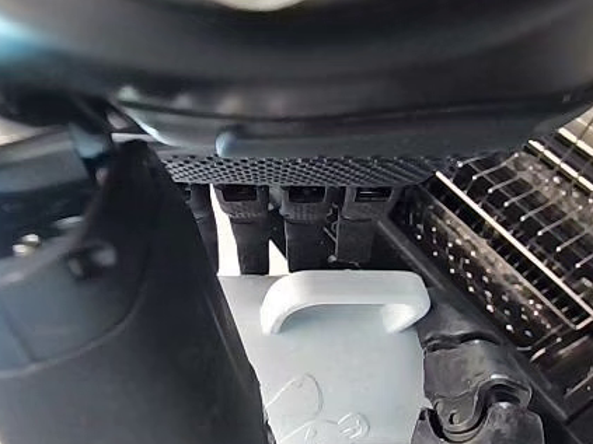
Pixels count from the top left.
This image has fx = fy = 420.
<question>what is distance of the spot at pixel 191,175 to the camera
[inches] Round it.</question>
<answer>4in.</answer>
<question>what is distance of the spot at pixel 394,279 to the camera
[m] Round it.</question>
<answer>0.13m.</answer>
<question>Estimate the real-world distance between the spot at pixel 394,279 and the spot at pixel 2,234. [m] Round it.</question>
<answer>0.11m.</answer>
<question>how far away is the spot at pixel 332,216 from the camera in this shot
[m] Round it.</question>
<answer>0.14m.</answer>
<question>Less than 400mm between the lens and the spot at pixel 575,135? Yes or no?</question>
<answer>No.</answer>
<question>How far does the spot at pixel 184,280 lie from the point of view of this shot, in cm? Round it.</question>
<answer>6cm.</answer>
